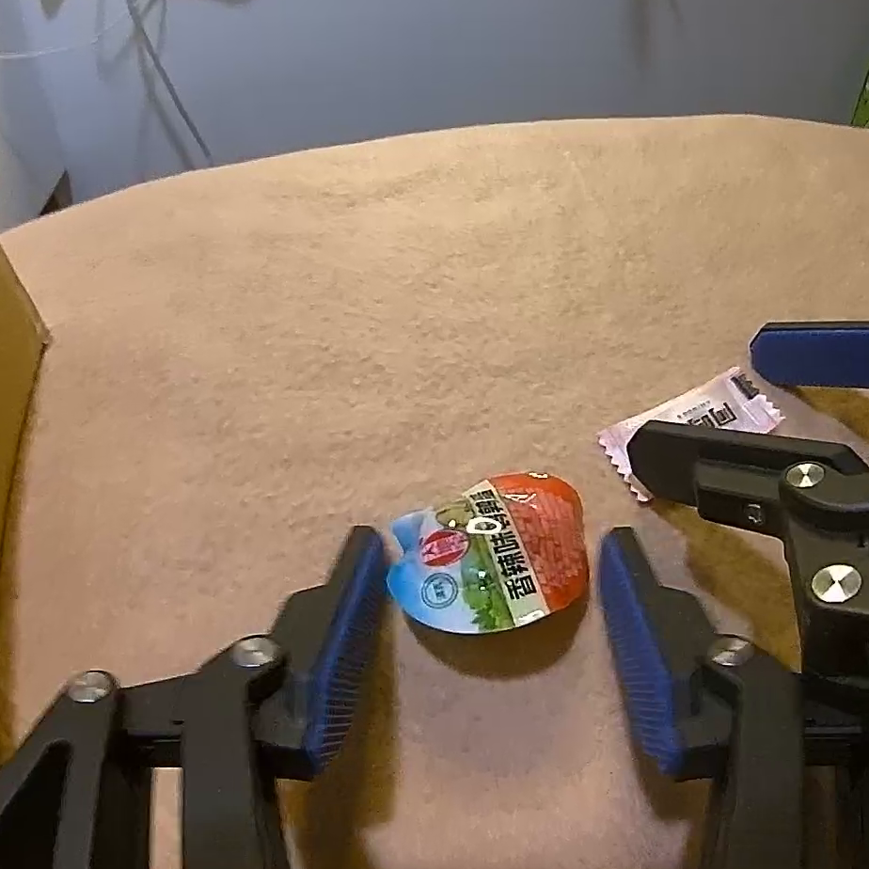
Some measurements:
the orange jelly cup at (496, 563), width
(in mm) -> 40 millimetres
